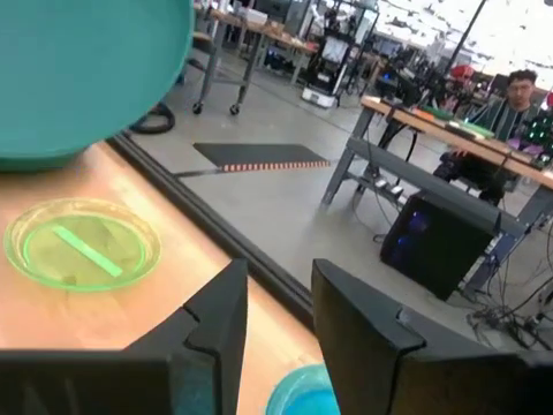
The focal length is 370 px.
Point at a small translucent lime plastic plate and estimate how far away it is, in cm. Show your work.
Position in the image: (81, 247)
Endpoints: (5, 244), (159, 244)
Apparent span = 159 - 5 = 154 px
Physical span ~ 15.5 cm
Depth = focal length * physical span / apparent span = 370 * 15.5 / 154 = 37.2 cm
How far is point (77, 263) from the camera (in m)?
0.38
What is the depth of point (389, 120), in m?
2.51
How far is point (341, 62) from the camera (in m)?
5.60
